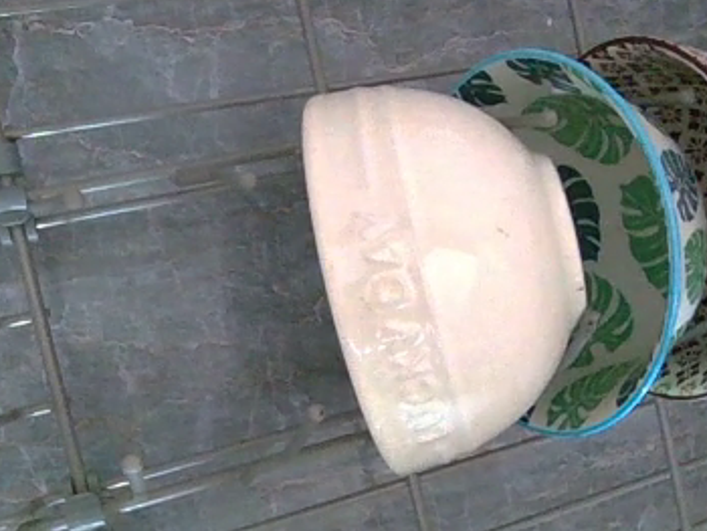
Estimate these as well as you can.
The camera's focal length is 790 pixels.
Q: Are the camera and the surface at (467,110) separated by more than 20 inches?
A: No
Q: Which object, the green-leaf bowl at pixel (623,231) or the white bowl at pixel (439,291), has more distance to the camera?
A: The green-leaf bowl
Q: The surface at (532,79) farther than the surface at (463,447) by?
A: 1.5 inches
